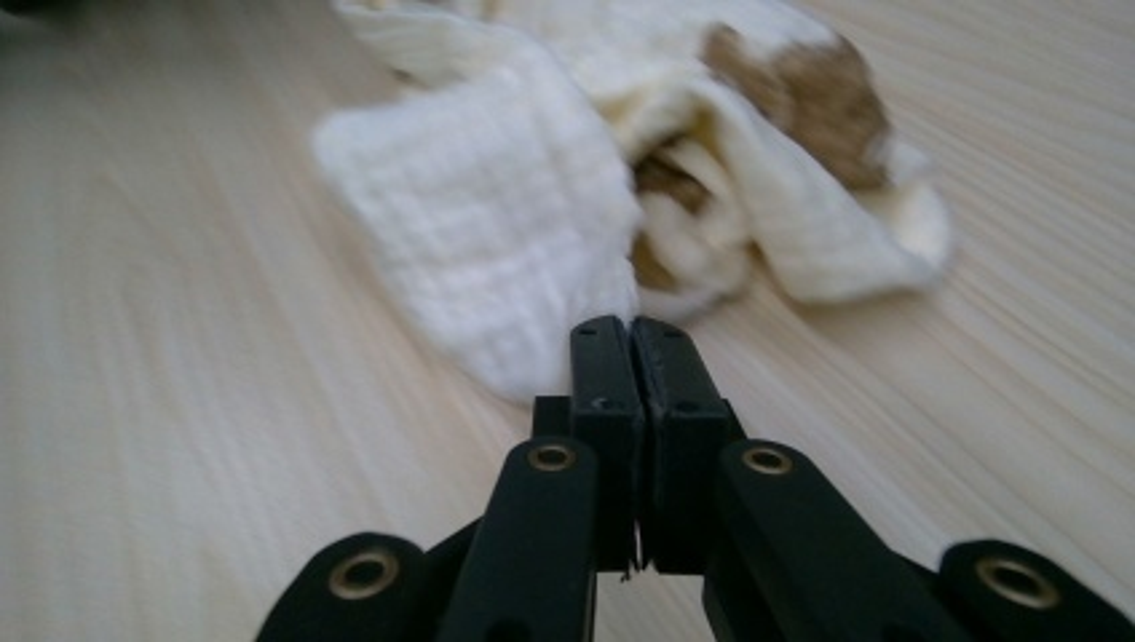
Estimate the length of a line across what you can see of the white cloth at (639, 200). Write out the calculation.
Physical size ≈ 17.1 cm
Endpoints: (346, 200), (938, 200)
Apparent size = 938 - 346 = 592 px
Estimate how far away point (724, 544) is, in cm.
6.9
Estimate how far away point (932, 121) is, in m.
0.198
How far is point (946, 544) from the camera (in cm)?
12.8
